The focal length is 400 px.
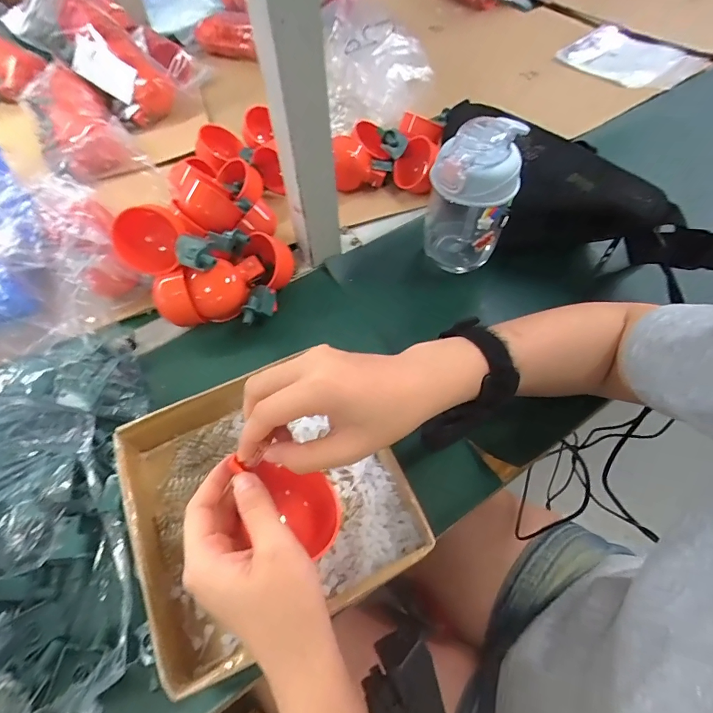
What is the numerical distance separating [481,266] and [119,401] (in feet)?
1.311

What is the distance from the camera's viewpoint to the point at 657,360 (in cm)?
28.1

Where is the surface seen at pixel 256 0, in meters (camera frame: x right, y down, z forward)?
(-0.069, -0.245, 0.277)

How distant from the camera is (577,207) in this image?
1.363 feet

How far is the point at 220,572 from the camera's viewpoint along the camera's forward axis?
216 millimetres

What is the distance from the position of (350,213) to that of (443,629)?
0.540 m

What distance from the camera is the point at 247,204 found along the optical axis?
0.483 metres

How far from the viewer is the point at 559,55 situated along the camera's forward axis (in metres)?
0.725

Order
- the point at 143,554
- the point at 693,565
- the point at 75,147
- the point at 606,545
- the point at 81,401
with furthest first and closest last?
the point at 75,147 > the point at 606,545 > the point at 81,401 > the point at 143,554 > the point at 693,565

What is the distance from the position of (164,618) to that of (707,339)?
394 millimetres

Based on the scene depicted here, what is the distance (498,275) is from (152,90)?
1.896ft

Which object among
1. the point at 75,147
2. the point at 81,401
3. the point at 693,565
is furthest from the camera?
the point at 75,147

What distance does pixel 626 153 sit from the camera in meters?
0.674

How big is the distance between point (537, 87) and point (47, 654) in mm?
1017

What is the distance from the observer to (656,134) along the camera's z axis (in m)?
0.647

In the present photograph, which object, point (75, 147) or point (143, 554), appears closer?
point (143, 554)

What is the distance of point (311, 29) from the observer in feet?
0.939

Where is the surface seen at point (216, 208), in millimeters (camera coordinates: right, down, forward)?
(-146, -154, 419)

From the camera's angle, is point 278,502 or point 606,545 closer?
point 278,502

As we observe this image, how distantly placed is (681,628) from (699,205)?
0.742 metres

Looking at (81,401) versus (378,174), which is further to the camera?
(378,174)

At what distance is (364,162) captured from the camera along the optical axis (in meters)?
0.513

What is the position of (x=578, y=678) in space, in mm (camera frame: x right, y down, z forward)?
(178, 259, 324)
